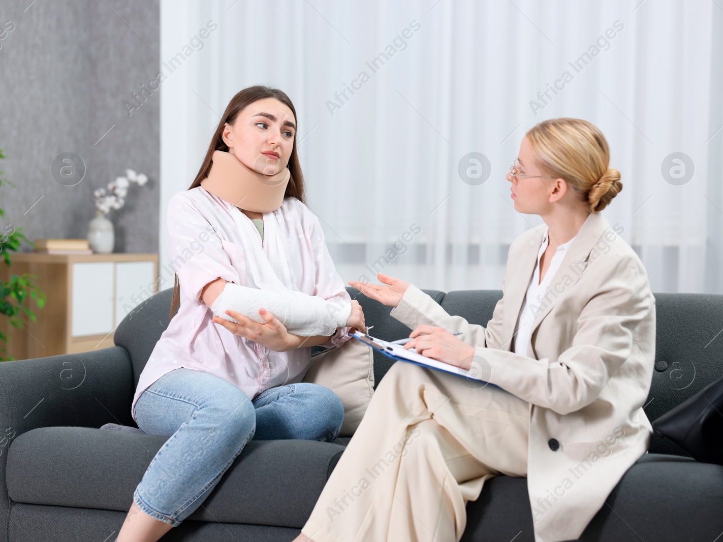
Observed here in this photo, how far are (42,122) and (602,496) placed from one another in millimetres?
3487

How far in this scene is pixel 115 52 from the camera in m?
3.86

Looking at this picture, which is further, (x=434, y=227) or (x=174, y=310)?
(x=434, y=227)

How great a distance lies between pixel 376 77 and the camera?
3165 mm

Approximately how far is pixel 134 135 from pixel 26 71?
610 mm

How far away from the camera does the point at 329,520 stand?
1270 mm

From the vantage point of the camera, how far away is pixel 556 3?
2874 millimetres

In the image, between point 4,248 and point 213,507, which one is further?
point 4,248

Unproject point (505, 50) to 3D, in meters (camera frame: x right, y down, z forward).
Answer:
(0.64, -0.98, 2.96)

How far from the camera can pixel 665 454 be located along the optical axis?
4.81 feet

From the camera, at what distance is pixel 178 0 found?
359 centimetres

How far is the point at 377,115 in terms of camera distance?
125 inches

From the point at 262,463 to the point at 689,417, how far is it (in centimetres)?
87

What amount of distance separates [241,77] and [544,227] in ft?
7.57

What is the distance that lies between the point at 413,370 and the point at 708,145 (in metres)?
1.98

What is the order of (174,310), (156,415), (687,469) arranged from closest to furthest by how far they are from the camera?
(687,469) < (156,415) < (174,310)

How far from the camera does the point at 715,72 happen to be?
8.81 ft

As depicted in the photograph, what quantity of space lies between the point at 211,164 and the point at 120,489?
85 centimetres

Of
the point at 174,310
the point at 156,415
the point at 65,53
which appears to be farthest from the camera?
the point at 65,53

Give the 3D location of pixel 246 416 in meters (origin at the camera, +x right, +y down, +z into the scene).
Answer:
(-0.25, 0.32, 1.46)

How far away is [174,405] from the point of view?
151 cm

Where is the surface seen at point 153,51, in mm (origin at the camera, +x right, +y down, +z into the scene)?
(-1143, -1210, 3718)

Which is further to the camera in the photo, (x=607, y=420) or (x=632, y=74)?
(x=632, y=74)
